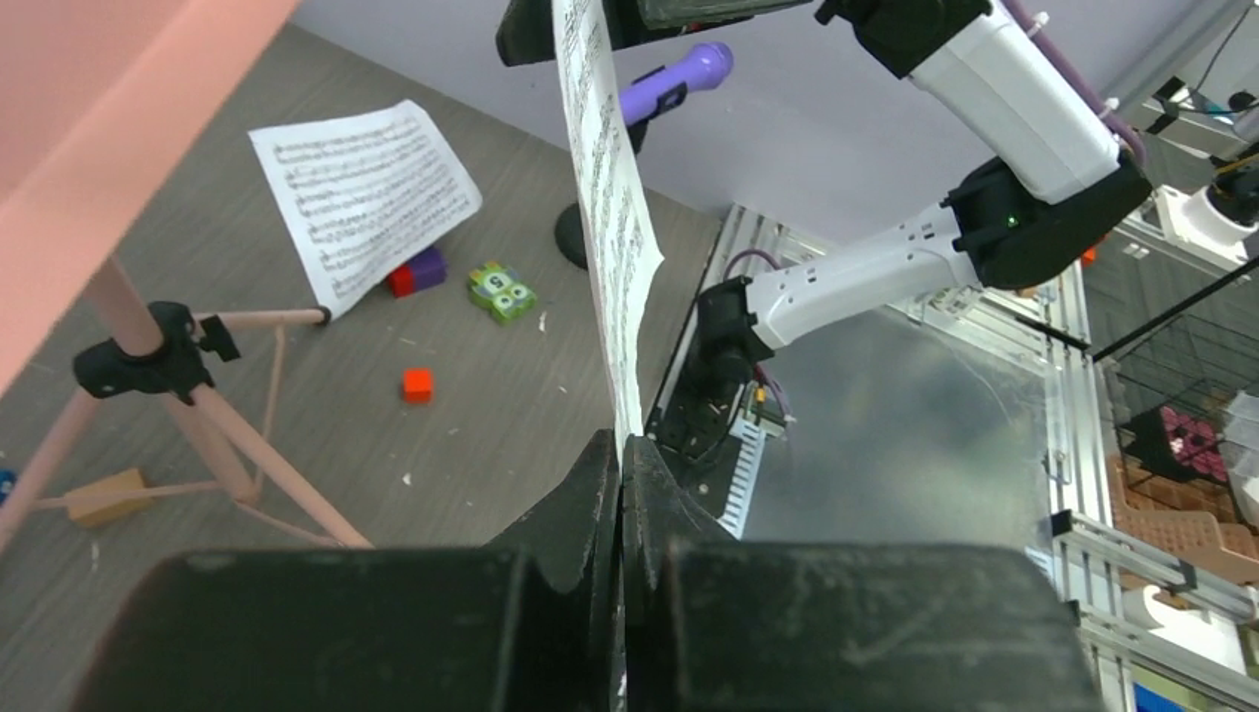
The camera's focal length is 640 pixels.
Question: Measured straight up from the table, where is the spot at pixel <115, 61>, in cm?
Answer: 47.2 centimeters

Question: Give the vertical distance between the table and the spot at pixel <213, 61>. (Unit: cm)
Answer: 47.1 centimeters

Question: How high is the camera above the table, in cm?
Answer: 60.9 centimeters

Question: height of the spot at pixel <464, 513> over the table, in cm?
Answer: 0.0 centimeters

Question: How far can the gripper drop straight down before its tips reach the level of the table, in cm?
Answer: 47.7 centimeters

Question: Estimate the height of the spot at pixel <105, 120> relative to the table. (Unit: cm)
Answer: 46.8 centimeters

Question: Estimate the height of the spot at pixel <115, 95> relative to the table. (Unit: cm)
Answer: 46.9 centimeters

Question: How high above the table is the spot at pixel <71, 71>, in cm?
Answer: 47.5 centimeters

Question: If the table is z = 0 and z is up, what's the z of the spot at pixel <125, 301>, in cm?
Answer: 30.9 centimeters

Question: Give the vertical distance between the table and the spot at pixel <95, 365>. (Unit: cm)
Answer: 26.5 centimeters

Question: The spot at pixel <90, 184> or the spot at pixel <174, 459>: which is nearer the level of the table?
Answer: The spot at pixel <174, 459>

